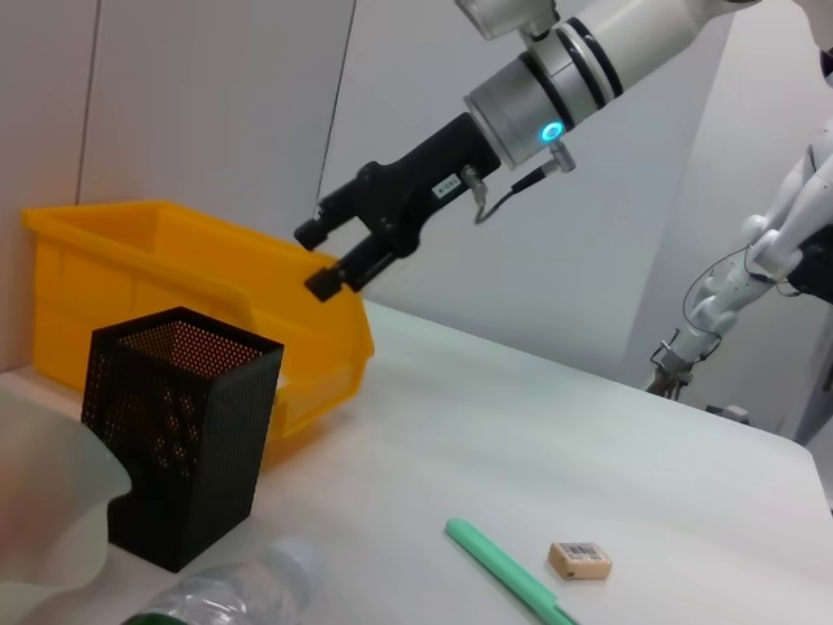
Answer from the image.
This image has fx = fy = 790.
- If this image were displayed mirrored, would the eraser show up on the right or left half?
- Left
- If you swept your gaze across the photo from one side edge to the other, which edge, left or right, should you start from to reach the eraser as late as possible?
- Left
